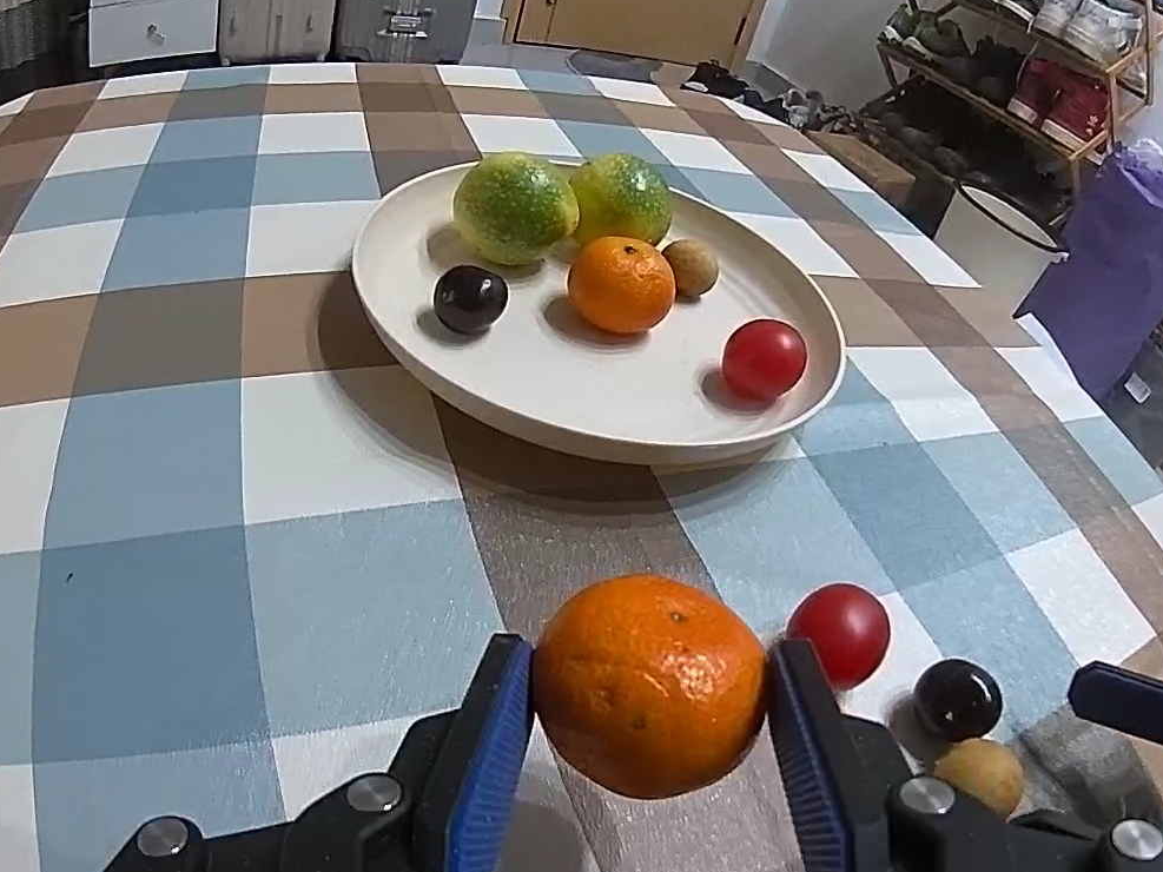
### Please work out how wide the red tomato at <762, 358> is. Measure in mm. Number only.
34

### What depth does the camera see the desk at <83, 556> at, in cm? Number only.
17.2

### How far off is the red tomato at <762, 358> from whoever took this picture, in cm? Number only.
29.4

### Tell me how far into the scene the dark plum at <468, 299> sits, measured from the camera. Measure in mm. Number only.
276

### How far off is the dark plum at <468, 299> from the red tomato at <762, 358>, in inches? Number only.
4.8

